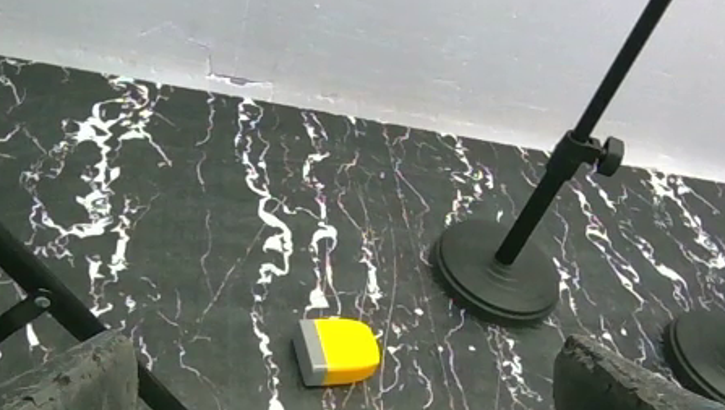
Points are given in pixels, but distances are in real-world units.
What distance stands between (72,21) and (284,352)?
37.7cm

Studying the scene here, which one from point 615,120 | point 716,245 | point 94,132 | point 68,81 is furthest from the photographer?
point 615,120

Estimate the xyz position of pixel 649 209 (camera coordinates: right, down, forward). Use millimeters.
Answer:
(309, 6, 759)

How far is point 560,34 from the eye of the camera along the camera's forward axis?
0.725 m

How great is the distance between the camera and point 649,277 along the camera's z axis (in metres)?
0.663

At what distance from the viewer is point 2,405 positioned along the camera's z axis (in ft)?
0.320

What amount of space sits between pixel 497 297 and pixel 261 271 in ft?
0.610

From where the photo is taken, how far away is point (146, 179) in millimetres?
560

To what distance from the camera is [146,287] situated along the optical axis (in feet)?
1.564

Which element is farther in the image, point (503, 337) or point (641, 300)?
point (641, 300)

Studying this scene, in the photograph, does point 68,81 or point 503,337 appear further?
point 68,81

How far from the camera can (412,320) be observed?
1.733 ft

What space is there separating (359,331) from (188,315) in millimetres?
116

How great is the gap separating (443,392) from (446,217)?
0.197 metres

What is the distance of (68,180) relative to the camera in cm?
53.2

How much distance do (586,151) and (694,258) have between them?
0.941ft

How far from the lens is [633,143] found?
0.824 meters

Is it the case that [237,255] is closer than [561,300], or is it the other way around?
[237,255]

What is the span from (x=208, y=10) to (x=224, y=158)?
0.479 ft

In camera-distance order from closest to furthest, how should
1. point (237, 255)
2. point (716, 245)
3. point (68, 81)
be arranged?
point (237, 255) → point (68, 81) → point (716, 245)

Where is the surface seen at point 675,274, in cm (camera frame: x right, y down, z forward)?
(30.4, 6.8, 67.9)

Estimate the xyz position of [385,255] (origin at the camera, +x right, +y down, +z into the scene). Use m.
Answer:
(0.019, 0.042, 0.576)

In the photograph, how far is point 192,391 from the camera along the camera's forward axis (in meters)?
0.426
